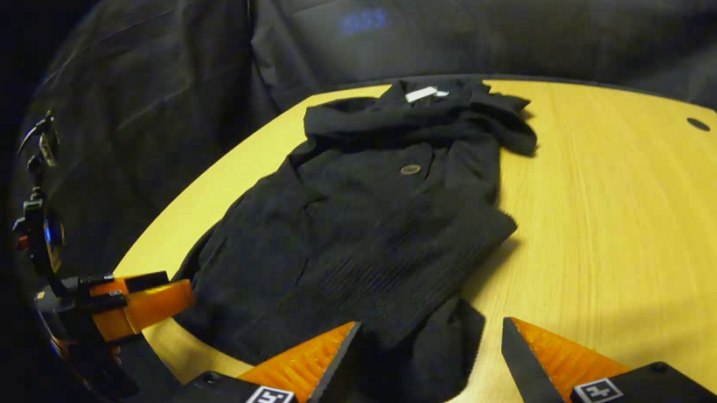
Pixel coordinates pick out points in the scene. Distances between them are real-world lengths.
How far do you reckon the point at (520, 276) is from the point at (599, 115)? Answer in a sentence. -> A string stretched from the point at (520, 276) to the point at (599, 115) would measure 37.9 cm.
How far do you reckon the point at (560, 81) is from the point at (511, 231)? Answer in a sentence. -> A string stretched from the point at (560, 81) to the point at (511, 231) would measure 71.9 cm.
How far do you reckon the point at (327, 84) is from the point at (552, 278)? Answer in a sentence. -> A string stretched from the point at (327, 84) to the point at (552, 278) would measure 100.0 cm.
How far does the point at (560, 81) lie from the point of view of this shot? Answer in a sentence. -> The image puts the point at (560, 81) at a depth of 58.7 cm.
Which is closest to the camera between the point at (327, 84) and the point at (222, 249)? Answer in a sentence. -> Comparing how far the point at (327, 84) and the point at (222, 249) are from the camera, the nearer is the point at (222, 249).
